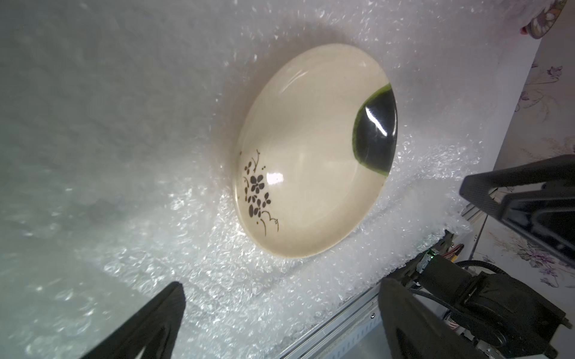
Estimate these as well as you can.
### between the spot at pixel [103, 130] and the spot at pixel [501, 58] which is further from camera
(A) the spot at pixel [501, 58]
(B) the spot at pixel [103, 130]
A

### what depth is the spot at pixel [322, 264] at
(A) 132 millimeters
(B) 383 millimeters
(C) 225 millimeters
C

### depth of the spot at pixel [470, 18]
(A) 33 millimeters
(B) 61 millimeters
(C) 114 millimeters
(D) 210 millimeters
D

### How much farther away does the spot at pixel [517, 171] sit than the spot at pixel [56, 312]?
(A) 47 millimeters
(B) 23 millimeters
B

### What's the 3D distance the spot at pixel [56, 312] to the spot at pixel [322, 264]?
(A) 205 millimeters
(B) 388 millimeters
A

